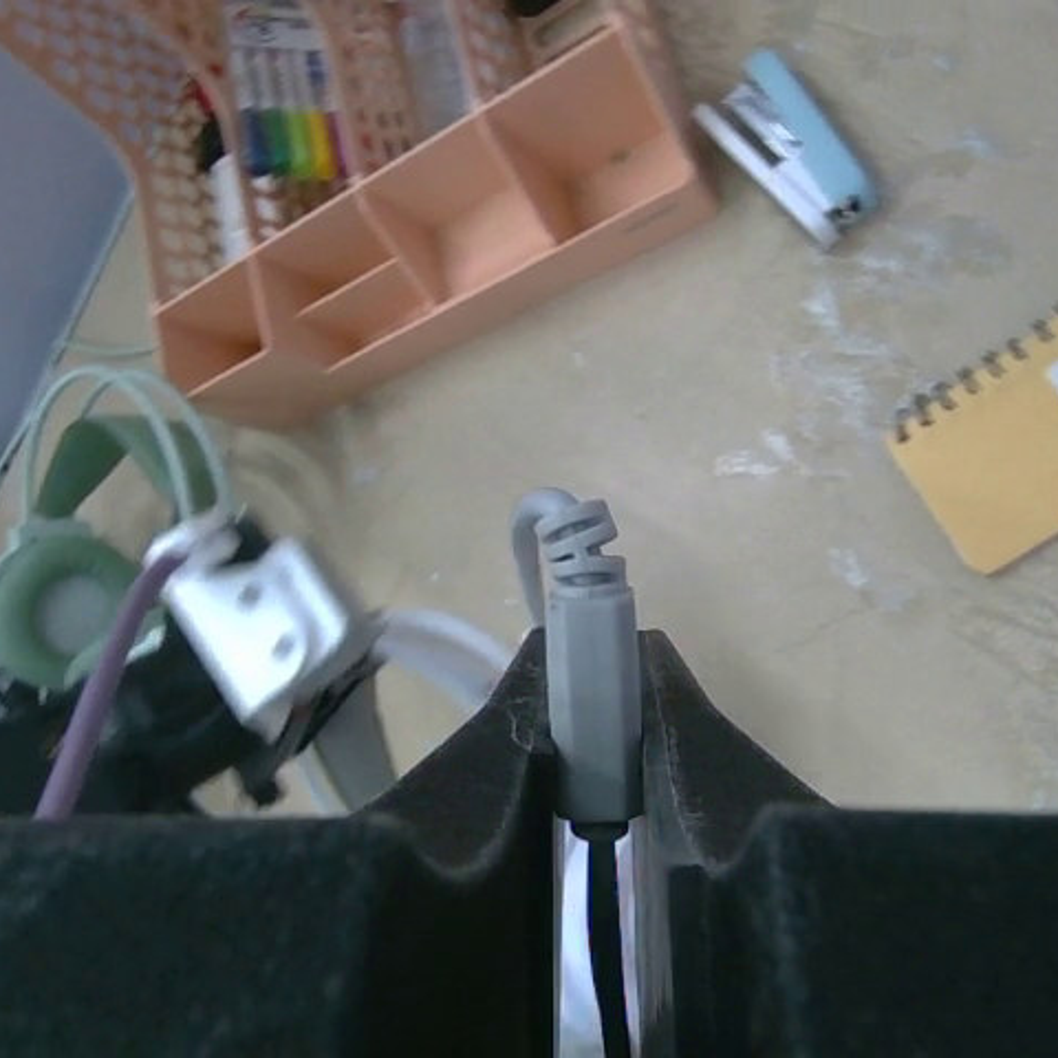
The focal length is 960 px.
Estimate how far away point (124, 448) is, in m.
0.59
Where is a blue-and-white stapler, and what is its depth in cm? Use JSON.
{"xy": [770, 131], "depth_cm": 47.8}
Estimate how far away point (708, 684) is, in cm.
48.8
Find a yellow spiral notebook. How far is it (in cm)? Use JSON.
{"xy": [1050, 430], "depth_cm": 41.9}
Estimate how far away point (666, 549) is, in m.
0.51
